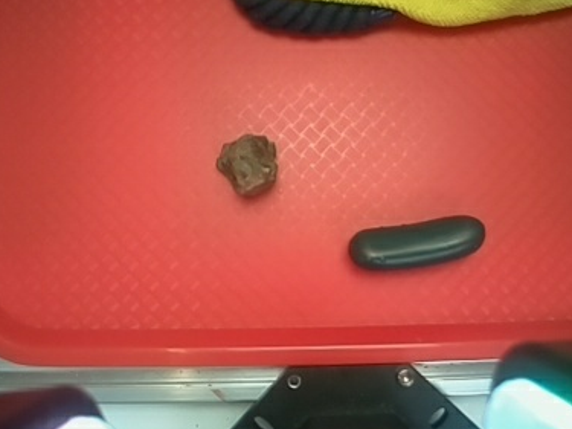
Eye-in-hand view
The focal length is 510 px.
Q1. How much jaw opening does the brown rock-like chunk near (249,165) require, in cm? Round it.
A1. Maybe 3 cm.

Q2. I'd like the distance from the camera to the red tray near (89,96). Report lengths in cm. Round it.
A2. It's 29 cm away.

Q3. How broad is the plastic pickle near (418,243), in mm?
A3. It measures about 24 mm.

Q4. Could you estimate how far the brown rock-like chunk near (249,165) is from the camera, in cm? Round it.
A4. About 27 cm from the camera.

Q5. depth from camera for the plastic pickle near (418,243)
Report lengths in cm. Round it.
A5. Depth: 27 cm.

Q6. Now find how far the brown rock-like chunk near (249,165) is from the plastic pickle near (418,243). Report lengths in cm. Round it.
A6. Somewhere around 10 cm.

